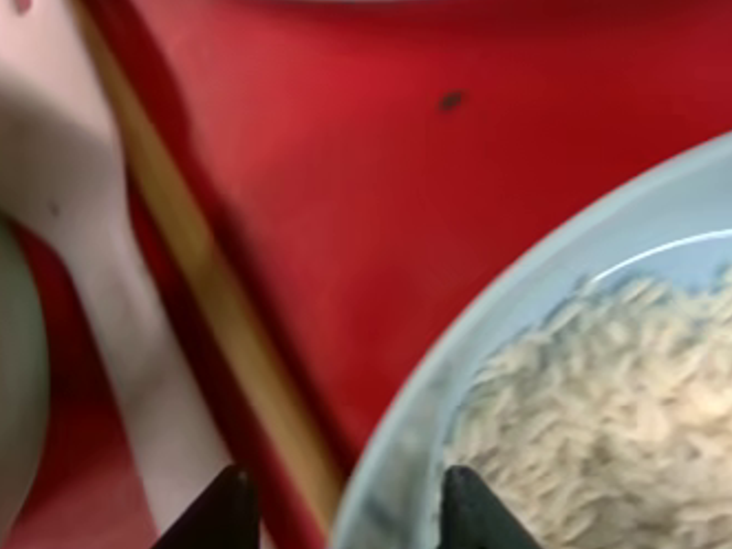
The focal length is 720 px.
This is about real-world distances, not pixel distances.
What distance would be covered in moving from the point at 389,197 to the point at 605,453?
0.050 m

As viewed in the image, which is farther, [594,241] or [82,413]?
[82,413]

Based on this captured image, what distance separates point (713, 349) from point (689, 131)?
0.032m

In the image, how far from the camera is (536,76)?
0.105 metres

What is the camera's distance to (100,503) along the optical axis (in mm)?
125

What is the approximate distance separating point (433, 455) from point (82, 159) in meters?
0.068

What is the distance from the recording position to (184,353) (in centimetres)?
11.4

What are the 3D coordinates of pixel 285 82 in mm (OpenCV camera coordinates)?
(-13, -30, 109)

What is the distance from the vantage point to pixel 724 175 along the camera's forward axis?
9.7cm

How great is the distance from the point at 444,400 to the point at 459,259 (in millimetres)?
21

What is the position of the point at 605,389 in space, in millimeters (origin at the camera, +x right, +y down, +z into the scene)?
(35, 17, 105)

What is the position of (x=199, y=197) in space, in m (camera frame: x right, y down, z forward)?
(-0.027, -0.012, 0.114)

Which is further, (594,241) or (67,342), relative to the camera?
(67,342)

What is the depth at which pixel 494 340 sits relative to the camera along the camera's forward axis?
10.5 cm

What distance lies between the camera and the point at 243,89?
11.0 centimetres

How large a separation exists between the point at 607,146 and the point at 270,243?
5.3 centimetres

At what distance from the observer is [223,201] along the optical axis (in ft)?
0.373

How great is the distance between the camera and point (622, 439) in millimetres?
106

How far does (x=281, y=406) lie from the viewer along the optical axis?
0.374ft

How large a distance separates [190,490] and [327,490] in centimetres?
2.2
